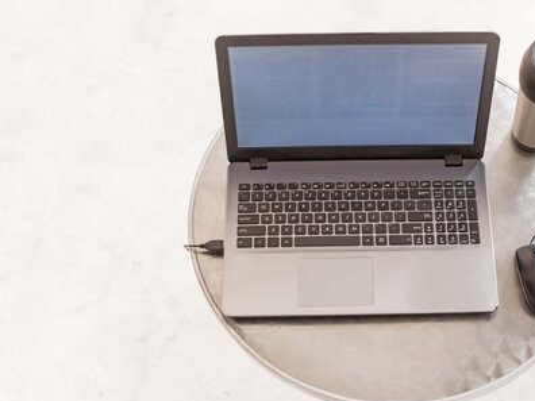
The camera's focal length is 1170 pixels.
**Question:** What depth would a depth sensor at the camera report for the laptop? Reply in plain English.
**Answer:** The laptop is at a depth of 1.62 meters.

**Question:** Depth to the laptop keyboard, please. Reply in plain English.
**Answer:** In this image, the depth of the laptop keyboard is roughly 1.59 meters.

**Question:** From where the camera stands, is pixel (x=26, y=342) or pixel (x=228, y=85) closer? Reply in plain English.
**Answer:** Of pixel (x=26, y=342) and pixel (x=228, y=85), the camera is closer to pixel (x=228, y=85).

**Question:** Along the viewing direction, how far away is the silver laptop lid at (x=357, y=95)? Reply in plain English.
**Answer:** The distance between the lens and the silver laptop lid at (x=357, y=95) is 1.56 meters.

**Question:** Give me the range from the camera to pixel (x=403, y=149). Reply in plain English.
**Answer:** Looking through the camera, pixel (x=403, y=149) is about 1.62 meters away.

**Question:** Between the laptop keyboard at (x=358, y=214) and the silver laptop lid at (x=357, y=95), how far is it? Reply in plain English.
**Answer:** From the silver laptop lid at (x=357, y=95) to the laptop keyboard at (x=358, y=214) it is 0.16 meters.

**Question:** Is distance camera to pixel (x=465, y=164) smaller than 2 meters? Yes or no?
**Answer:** yes

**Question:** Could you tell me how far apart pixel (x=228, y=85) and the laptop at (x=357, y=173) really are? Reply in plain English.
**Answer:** From pixel (x=228, y=85) to the laptop at (x=357, y=173) it is 0.22 meters.

